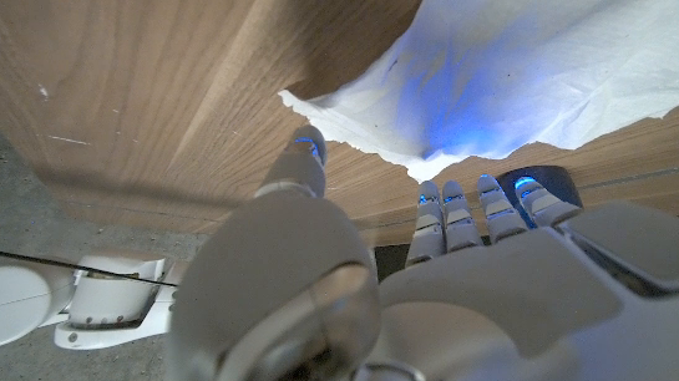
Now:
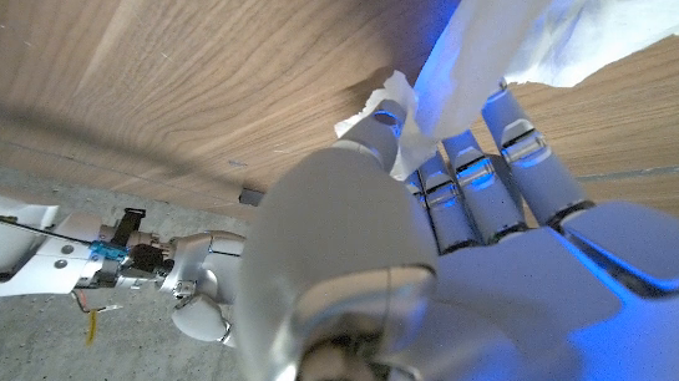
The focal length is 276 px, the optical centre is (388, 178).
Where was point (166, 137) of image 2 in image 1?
[236, 189]
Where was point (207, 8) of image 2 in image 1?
[268, 94]
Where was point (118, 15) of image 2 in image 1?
[200, 111]
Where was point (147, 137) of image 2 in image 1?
[221, 191]
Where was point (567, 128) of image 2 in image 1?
[627, 133]
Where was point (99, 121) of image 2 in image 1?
[184, 185]
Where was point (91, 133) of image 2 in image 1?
[179, 194]
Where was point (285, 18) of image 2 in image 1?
[333, 90]
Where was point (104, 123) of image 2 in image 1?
[188, 186]
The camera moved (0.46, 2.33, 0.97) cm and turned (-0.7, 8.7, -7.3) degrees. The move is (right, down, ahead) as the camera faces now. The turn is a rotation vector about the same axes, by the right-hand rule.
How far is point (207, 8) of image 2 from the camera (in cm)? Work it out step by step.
Match in image 1: (268, 94)
Lens distortion: small, but non-square pixels can throw off triangulation
Depth ≈ 14.7 cm
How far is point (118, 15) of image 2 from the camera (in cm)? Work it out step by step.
Match in image 1: (200, 111)
Lens distortion: small, but non-square pixels can throw off triangulation
Depth ≈ 15.7 cm
